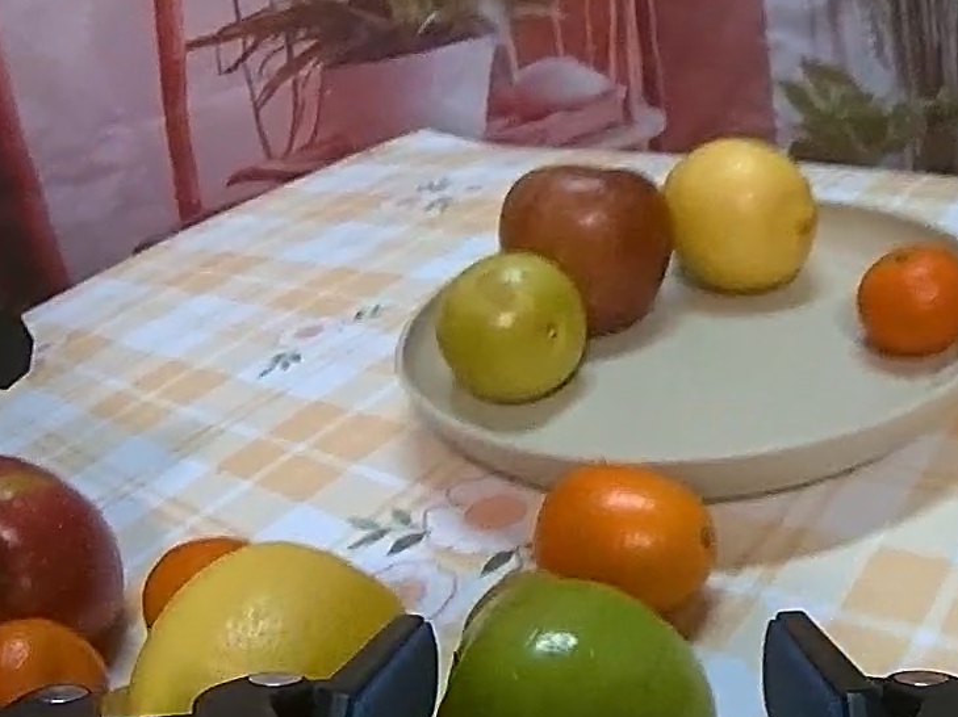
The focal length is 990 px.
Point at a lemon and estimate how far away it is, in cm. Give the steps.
Position in the image: (740, 198)
Endpoints: (727, 138), (759, 291)
Size in the image = √((759 − 727)² + (291 − 138)²) = 156 px
Physical size ≈ 5.8 cm
Depth = focal length × physical size ÷ size in the image = 990 × 5.8 ÷ 156 = 36.8 cm
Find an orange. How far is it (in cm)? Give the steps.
Position in the image: (638, 531)
Endpoints: (543, 501), (713, 562)
Size in the image = √((713 − 543)² + (562 − 501)²) = 181 px
Physical size ≈ 4.1 cm
Depth = focal length × physical size ÷ size in the image = 990 × 4.1 ÷ 181 = 22.4 cm
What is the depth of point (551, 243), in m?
0.325
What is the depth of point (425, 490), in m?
0.288
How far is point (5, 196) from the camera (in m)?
0.676
